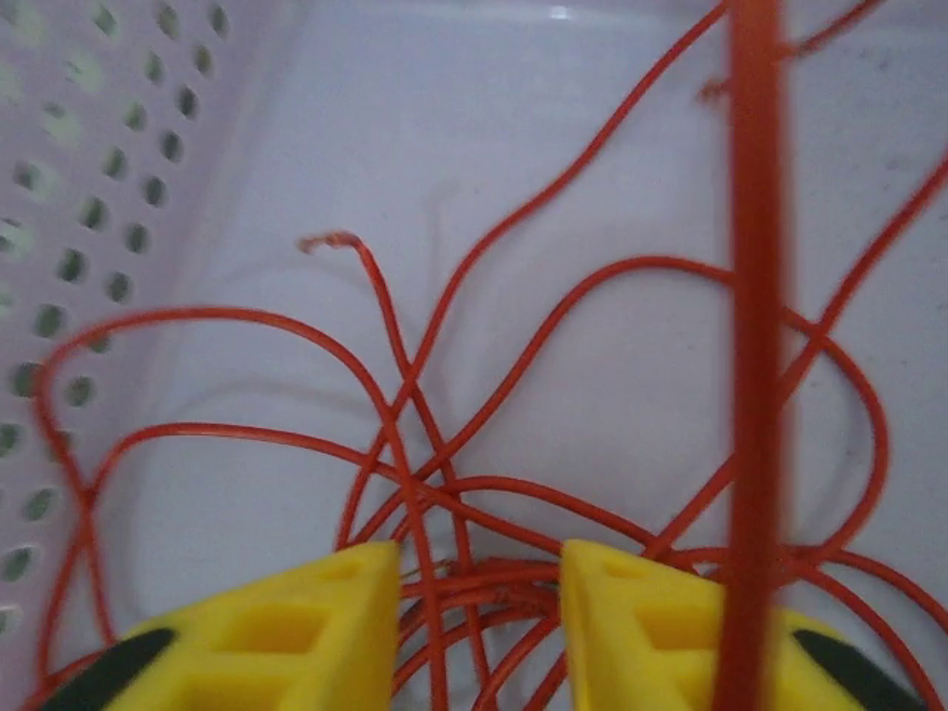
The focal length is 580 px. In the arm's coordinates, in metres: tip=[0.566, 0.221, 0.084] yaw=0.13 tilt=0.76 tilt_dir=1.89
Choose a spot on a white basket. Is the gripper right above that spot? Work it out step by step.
White basket: at (406, 122)
Spot straight below the gripper: (515, 554)
Offset right in the image ~ -0.031 m
Offset up in the image ~ 0.125 m
Image right, in the arm's axes = (cos(yaw), sin(yaw)) = (cos(0.13), sin(0.13)) = (0.992, 0.130)
Image up, in the arm's axes = (-sin(yaw), cos(yaw)) = (-0.130, 0.992)
Move = offset right * image right + offset up * image up = -0.031 * (0.992, 0.130) + 0.125 * (-0.130, 0.992) = (-0.047, 0.120) m
New position = tip + move = (0.566, 0.221) + (-0.047, 0.120) = (0.519, 0.341) m
Length of the move = sqrt((-0.047)**2 + 0.120**2) = 0.129 m
Lined up (within 0.02 m)? 0.129 >= 0.02, so no
